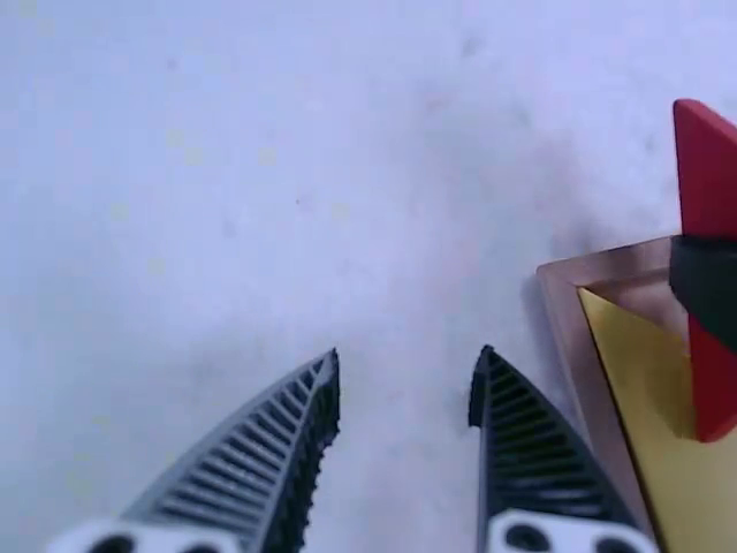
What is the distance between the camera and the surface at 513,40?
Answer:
0.179 m
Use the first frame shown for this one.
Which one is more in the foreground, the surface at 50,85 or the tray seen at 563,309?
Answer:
The tray seen at 563,309
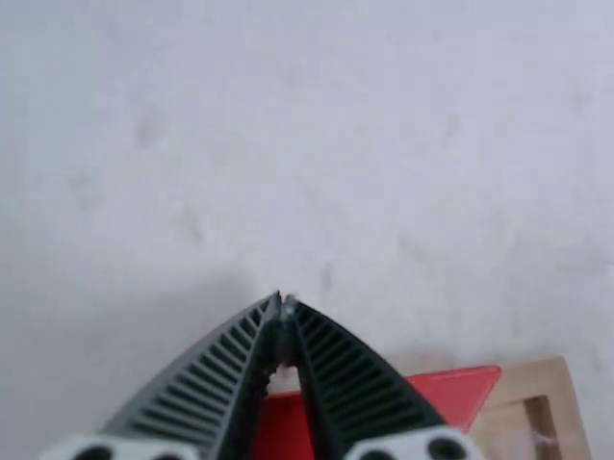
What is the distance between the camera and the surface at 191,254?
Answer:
0.122 m
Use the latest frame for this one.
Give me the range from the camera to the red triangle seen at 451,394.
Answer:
0.125 m
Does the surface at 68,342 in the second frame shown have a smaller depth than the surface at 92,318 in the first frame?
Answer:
Yes
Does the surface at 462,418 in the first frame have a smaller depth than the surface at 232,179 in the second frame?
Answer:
No
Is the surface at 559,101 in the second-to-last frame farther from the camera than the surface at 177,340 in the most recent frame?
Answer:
Yes
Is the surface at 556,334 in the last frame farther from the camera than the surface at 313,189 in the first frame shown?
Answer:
No
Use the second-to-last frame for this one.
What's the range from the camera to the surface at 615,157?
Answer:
0.168 m
